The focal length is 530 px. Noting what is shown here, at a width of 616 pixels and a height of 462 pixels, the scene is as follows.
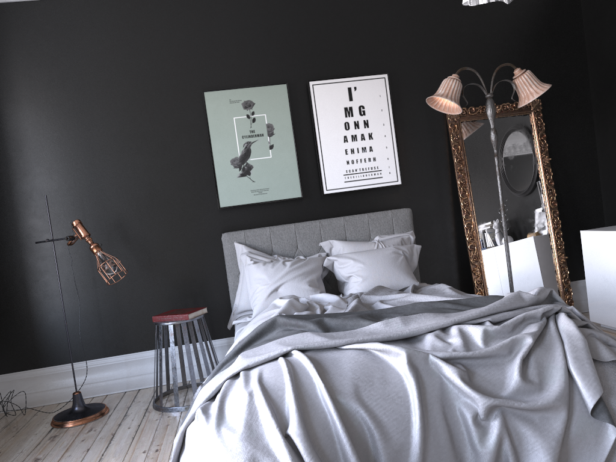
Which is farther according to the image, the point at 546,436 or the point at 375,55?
the point at 375,55

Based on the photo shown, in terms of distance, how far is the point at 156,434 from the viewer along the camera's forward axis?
3.66 metres

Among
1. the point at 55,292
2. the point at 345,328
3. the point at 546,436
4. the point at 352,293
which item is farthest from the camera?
the point at 55,292

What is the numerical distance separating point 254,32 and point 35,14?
189 centimetres

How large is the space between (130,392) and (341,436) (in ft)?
10.3

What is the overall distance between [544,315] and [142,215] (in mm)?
3484

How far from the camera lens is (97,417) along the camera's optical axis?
13.6 feet

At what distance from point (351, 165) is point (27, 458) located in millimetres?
3473

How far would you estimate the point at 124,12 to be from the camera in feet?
15.6

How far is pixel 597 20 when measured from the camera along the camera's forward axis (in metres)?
5.18

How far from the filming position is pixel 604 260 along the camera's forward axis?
4589 mm

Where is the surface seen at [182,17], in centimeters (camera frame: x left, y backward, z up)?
(113, -482, 202)

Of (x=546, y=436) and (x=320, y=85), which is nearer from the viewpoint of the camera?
(x=546, y=436)

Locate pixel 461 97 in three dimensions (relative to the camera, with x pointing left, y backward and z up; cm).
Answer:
(-150, -522, 141)

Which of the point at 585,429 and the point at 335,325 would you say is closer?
the point at 585,429

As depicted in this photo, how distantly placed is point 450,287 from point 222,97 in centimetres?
264

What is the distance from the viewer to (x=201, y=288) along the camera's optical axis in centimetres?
491

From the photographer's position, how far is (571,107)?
5386 mm

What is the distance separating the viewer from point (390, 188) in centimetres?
514

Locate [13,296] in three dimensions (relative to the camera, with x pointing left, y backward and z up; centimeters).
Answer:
(259, -469, -49)

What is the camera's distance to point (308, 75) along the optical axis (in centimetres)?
500

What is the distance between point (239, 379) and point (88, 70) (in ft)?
11.3

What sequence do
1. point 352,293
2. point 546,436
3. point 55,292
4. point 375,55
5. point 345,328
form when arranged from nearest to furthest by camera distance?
point 546,436 → point 345,328 → point 352,293 → point 55,292 → point 375,55
